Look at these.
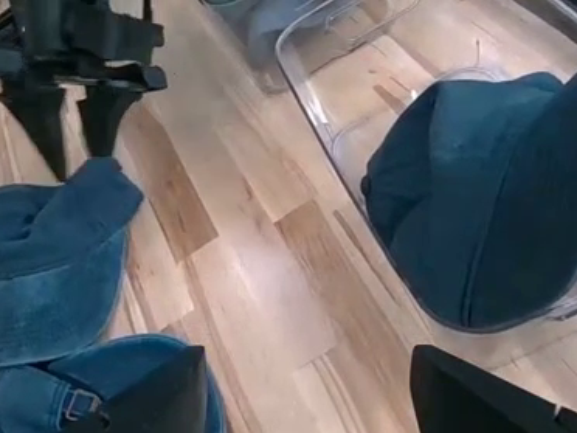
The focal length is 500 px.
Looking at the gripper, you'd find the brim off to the left in this shot.
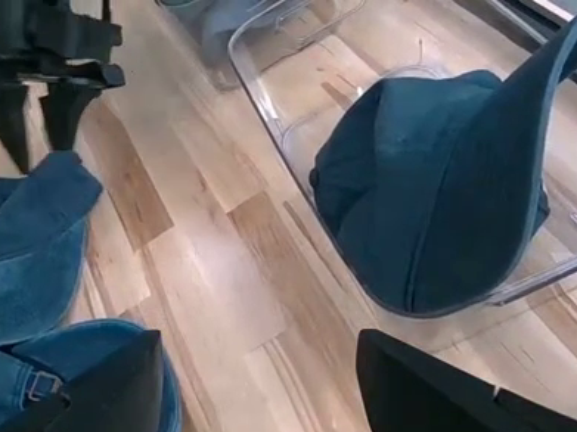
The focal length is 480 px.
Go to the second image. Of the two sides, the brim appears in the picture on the left.
